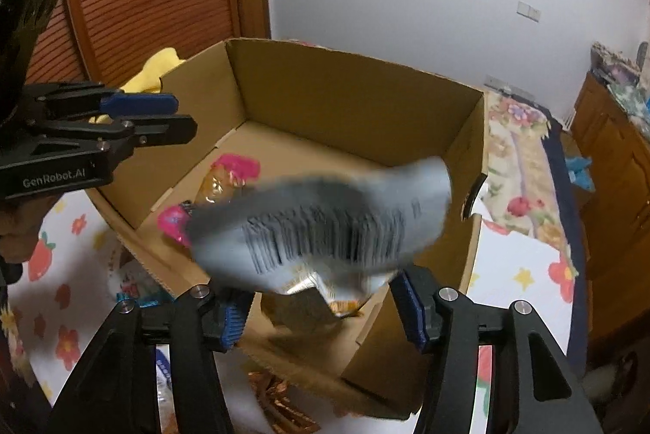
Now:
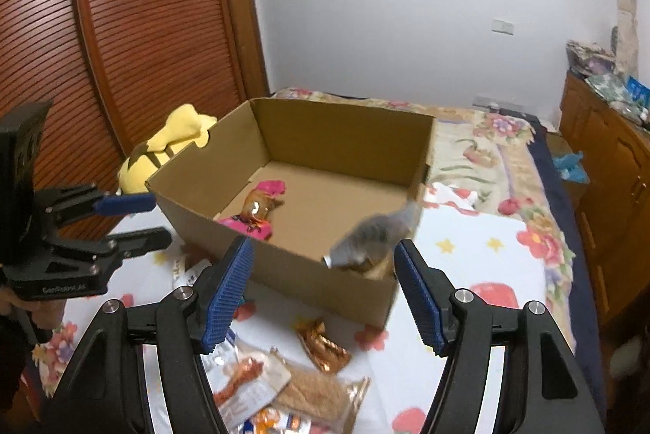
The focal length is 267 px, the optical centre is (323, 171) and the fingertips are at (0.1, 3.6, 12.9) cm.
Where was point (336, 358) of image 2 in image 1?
[297, 427]
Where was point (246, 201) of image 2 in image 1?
[204, 185]
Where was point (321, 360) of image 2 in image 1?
[278, 425]
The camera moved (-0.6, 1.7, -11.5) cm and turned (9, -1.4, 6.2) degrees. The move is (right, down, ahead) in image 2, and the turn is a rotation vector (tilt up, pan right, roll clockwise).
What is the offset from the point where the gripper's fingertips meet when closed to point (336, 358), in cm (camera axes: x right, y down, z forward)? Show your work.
In image 1: (297, 427)
Lens distortion: too large to triangulate
Depth by eye ≈ 20.7 cm
Right of the camera ≈ 1.3 cm
Down from the camera ≈ 17.6 cm
From the fingertips = (right, down, depth) − fingertips = (1.3, 17.6, 20.7) − (0.1, 3.6, 12.9) = (1.2, 14.0, 7.8) cm
Between the fingers? no
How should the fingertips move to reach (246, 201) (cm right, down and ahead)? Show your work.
In image 1: (204, 185)
Lens distortion: too large to triangulate
Depth by eye ≈ 36.6 cm
Right of the camera ≈ -10.8 cm
Down from the camera ≈ 4.2 cm
From the fingertips = (right, down, depth) − fingertips = (-10.8, 4.2, 36.6) − (0.1, 3.6, 12.9) = (-10.9, 0.6, 23.7) cm
Between the fingers? no
